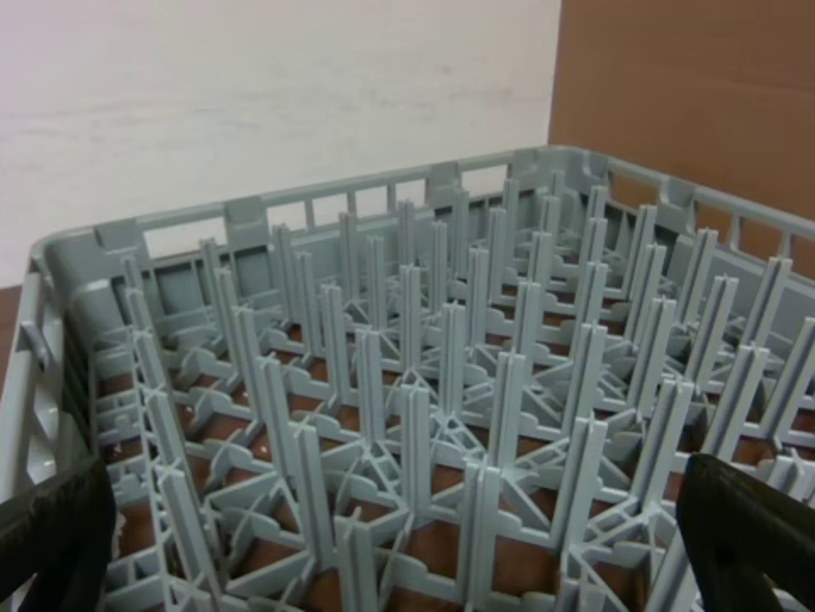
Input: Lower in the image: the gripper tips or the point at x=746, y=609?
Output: the point at x=746, y=609
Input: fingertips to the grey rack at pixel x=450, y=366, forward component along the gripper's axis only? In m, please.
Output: 0.210 metres
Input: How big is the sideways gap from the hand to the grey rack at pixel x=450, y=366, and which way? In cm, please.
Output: right 2.9 centimetres
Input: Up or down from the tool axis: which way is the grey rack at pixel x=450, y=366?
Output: down
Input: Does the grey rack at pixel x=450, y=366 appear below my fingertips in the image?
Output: no
